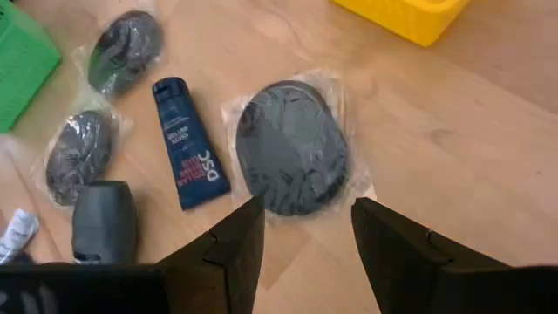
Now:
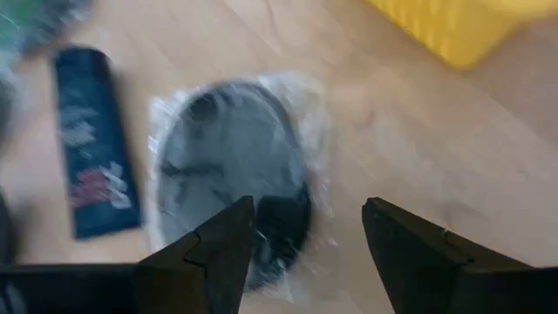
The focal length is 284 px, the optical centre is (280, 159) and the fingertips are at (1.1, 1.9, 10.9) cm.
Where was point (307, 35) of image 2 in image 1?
[323, 43]
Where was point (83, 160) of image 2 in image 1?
[182, 151]
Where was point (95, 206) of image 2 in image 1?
[196, 183]
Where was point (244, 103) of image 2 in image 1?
[289, 95]
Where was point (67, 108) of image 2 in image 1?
[167, 118]
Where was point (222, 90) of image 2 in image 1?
[271, 90]
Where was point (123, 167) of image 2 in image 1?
[209, 151]
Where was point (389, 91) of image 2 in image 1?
[384, 69]
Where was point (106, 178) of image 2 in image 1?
[202, 161]
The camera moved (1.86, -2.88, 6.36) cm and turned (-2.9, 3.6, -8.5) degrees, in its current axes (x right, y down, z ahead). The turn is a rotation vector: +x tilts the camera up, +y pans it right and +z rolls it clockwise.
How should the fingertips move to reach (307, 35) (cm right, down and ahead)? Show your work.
In image 1: (323, 43)
Lens distortion: small
With the camera's turn undone = (323, 43) rotated by (2.9, -3.6, 8.5) degrees = (324, 34)
Parallax in x = 324 − 307 = 17 px
Pixels from centre = 324 − 280 = 44 px
Depth = (focal length × move right − pixels from centre × move ahead) / parallax = (284 × 1.86 − 44 × 6.36) / 17 = (528.24 − 279.84) / 17 = 248.4 / 17 = 14.6 cm
Right of the camera = (x − centre x) × depth / focal length = (307 − 280) × 14.6 / 284 = 1.4 cm
Down from the camera = (y − centre y) × depth / focal length = (35 − 159) × 14.6 / 284 = -6.4 cm
From the fingertips = (right, down, depth) − fingertips = (1.4, -6.4, 14.6) − (1.1, 1.9, 10.9) = (0.3, -8.3, 3.7) cm
If I closed now, would that point be between the fingertips? no
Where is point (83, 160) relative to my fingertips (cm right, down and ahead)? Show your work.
In image 1: (182, 151)
Lens distortion: small
With the camera's turn undone = (182, 151) rotated by (2.9, -3.6, 8.5) degrees = (165, 120)
Parallax in x = 165 − 83 = 82 px
Pixels from centre = 165 − 280 = -115 px
Depth = (focal length × move right − pixels from centre × move ahead) / parallax = (284 × 1.86 − (-115) × 6.36) / 82 = (528.24 − (-731.4)) / 82 = 1259.64 / 82 = 15.4 cm
Right of the camera = (x − centre x) × depth / focal length = (83 − 280) × 15.4 / 284 = -10.7 cm
Down from the camera = (y − centre y) × depth / focal length = (160 − 159) × 15.4 / 284 = 0.1 cm
From the fingertips = (right, down, depth) − fingertips = (-10.7, 0.1, 15.4) − (1.1, 1.9, 10.9) = (-11.8, -1.8, 4.5) cm
If I closed now, would that point be between the fingertips? no
